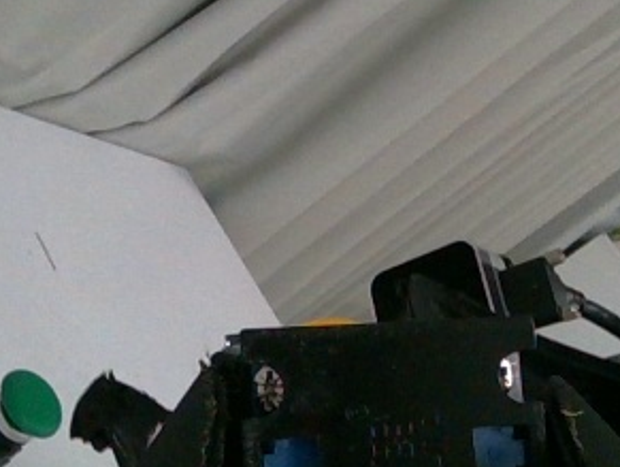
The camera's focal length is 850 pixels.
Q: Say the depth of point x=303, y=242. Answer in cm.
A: about 126.7 centimetres
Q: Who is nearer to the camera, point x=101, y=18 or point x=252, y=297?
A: point x=101, y=18
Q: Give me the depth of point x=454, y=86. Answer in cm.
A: about 102.3 centimetres
